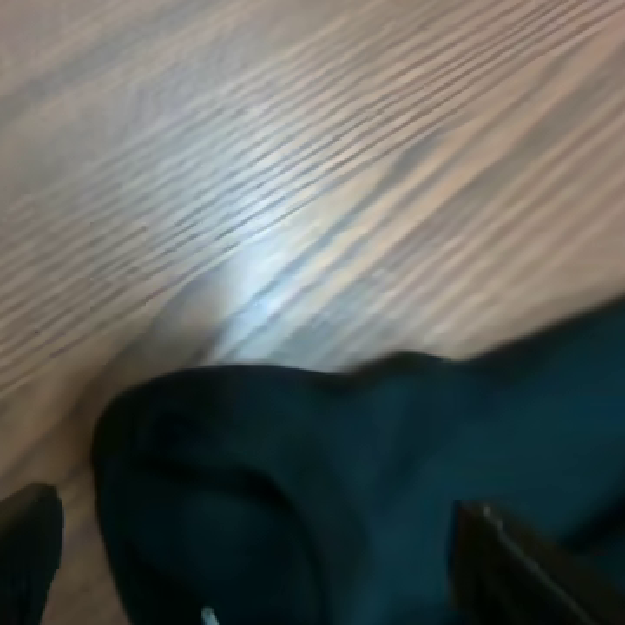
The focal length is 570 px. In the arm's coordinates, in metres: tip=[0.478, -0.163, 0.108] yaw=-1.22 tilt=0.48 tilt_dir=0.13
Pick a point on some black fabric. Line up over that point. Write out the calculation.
Black fabric: at (285, 476)
Going straight down, the gripper lands at: (225, 418)
Error right in the image ≈ 0.020 m
Error up in the image ≈ -0.019 m
Image right, in the arm's axes = (cos(yaw), sin(yaw)) = (cos(-1.22), sin(-1.22)) = (0.344, -0.939)
Image up, in the arm's axes = (-sin(yaw), cos(yaw)) = (0.939, 0.344)
Move = error right * image right + error up * image up = 0.020 * (0.344, -0.939) + (-0.019) * (0.939, 0.344) = (-0.011, -0.025) m
New position = tip + move = (0.478, -0.163) + (-0.011, -0.025) = (0.467, -0.188) m
Length of the move = sqrt((-0.011)^2 + (-0.025)^2) = 0.027 m
Lined up to begin with (within 0.02 m)? 0.027 >= 0.02, so no
